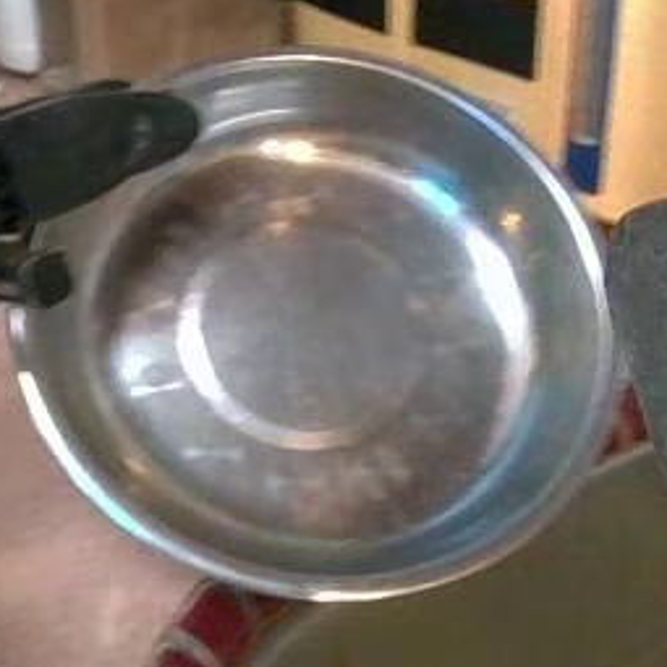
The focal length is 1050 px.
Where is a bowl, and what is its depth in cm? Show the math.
Position in the image: (320, 367)
Endpoints: (153, 543), (505, 124)
Size in the image = √((505 − 153)² + (543 − 124)²) = 547 px
Physical size ≈ 14.1 cm
Distance = focal length × physical size / size in the image = 1050 × 14.1 / 547 = 27.1 cm
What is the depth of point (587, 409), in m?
0.268
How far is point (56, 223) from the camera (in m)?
0.296
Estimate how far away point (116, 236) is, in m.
0.310
